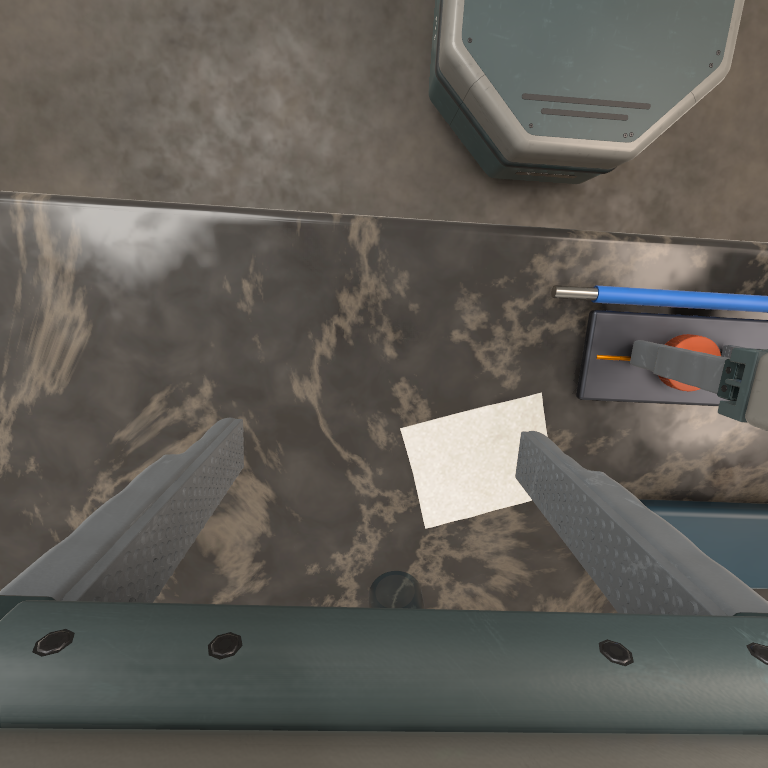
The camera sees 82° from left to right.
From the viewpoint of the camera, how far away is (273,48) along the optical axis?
1.01 m

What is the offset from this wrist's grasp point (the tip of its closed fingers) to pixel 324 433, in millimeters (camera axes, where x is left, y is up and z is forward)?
(60, -20, 242)

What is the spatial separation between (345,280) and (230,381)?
0.495ft

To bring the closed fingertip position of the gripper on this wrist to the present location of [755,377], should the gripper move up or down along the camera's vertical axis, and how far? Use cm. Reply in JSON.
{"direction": "up", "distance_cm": 3.5}

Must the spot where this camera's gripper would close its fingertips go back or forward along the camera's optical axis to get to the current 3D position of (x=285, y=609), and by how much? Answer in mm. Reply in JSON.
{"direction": "back", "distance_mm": 135}

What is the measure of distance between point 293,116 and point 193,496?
1.14 meters

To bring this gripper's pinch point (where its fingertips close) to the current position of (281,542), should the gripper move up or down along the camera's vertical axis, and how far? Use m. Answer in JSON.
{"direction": "down", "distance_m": 0.141}

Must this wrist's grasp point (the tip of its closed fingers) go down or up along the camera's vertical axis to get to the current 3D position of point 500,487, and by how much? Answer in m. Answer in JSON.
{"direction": "down", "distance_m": 0.080}

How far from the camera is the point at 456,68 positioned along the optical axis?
2.691ft

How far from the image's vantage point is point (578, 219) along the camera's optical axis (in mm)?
1122

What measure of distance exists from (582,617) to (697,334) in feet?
1.50

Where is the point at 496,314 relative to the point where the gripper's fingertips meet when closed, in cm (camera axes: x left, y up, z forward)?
(-11.1, 9.9, 22.2)

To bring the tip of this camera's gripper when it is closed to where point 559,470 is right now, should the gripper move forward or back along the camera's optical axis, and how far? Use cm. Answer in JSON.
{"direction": "back", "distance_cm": 4.1}

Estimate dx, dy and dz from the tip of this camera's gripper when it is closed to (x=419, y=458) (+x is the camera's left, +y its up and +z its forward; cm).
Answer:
(-3.8, -4.7, 25.1)

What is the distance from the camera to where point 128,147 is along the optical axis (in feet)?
3.43

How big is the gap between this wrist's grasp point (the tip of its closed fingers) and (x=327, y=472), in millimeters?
266

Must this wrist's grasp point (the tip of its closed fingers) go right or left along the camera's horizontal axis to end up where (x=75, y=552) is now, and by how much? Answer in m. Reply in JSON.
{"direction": "left", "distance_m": 0.069}

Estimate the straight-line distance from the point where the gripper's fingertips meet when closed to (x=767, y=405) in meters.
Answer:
0.24

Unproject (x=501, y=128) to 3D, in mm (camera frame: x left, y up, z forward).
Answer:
(-227, 494, 845)

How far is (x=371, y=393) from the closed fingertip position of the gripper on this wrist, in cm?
23.6
